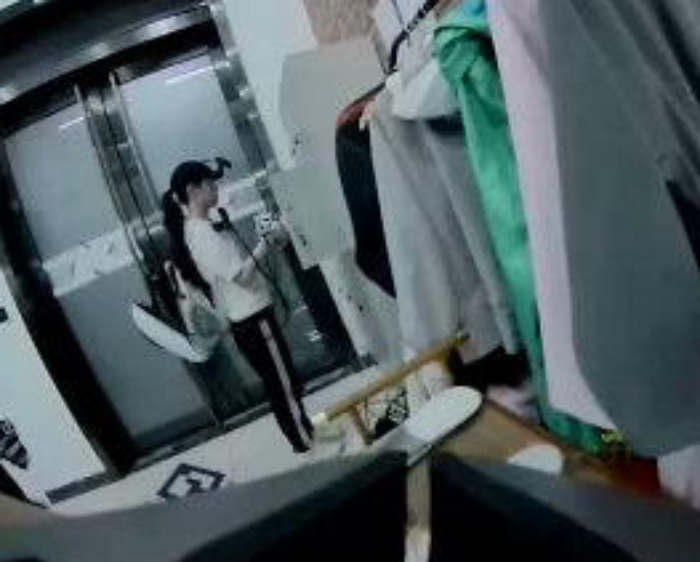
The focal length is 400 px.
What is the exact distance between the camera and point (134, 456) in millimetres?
2804

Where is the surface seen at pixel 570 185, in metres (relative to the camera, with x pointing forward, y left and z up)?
(0.319, -0.197, 0.086)

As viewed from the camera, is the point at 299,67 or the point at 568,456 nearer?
the point at 568,456

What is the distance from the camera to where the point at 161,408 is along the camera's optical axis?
9.092 ft

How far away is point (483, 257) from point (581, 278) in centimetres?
49.4

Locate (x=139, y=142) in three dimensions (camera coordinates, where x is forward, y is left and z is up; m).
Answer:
(2.432, 1.385, 0.867)

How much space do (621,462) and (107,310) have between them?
291.5cm

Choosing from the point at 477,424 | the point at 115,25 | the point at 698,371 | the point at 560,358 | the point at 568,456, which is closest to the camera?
the point at 698,371

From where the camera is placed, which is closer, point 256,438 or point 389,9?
point 389,9

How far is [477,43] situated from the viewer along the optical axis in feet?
1.335

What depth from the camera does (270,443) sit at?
2478 millimetres

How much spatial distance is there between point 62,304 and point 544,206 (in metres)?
3.059

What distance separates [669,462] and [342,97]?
1.698 m

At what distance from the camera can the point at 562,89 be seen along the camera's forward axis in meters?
0.294

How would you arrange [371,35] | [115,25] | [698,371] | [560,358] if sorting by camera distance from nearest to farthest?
1. [698,371]
2. [560,358]
3. [371,35]
4. [115,25]

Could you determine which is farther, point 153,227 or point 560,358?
point 153,227

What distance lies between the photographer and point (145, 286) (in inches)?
102.61

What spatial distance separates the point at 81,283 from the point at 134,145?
3.188 feet

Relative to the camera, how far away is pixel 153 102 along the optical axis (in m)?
2.401

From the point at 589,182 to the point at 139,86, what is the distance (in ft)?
9.384

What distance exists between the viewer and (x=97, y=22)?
84.96 inches

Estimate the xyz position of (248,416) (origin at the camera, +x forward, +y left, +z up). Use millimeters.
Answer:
(2831, 732, -965)

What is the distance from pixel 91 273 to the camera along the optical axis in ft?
8.260
